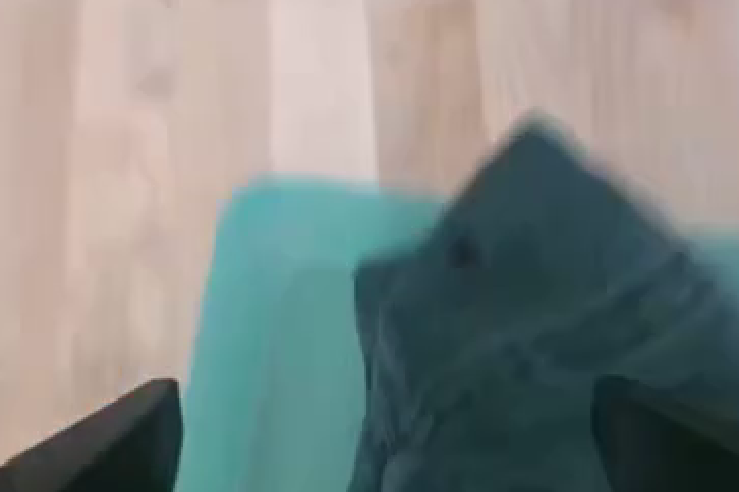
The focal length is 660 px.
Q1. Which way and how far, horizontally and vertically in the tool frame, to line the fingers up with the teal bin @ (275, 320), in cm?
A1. left: 2.9, then down: 5.3

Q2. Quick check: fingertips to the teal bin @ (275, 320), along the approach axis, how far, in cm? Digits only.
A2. 15.8

